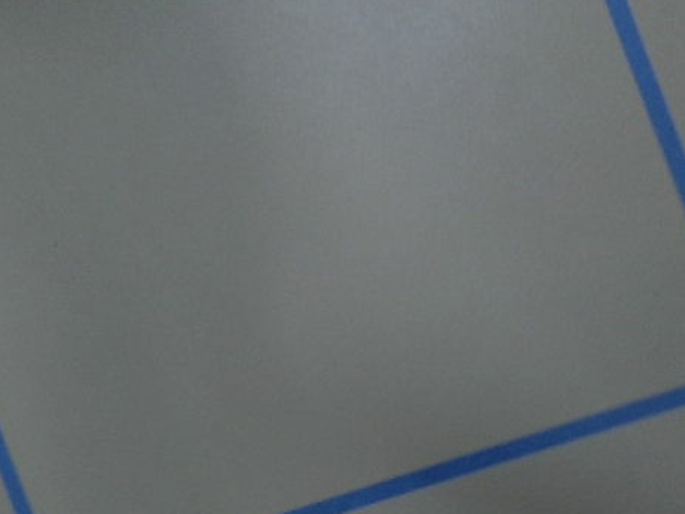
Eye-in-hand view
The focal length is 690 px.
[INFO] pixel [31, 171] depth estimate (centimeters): 34.3
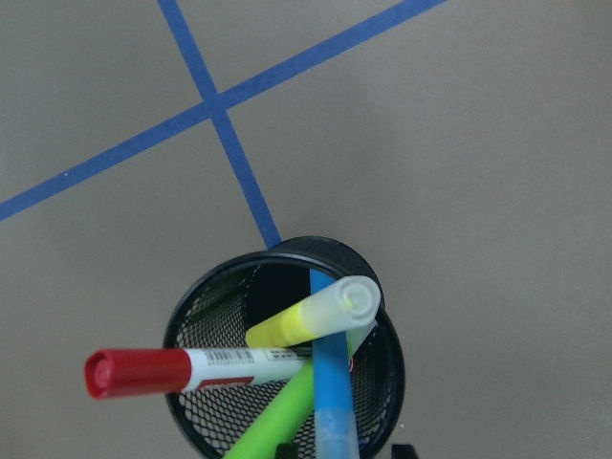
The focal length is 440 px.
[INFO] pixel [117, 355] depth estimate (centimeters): 13.6
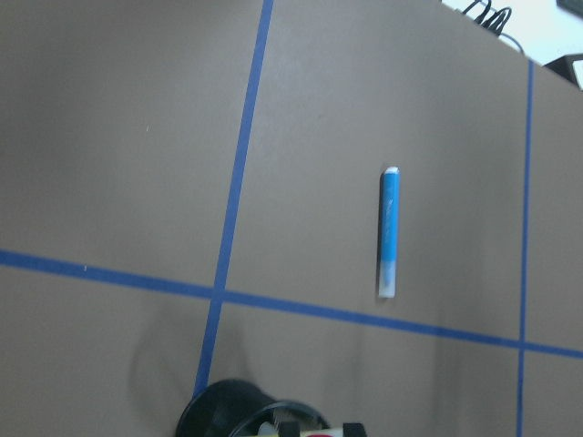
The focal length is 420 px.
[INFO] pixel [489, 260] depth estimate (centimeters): 51.1
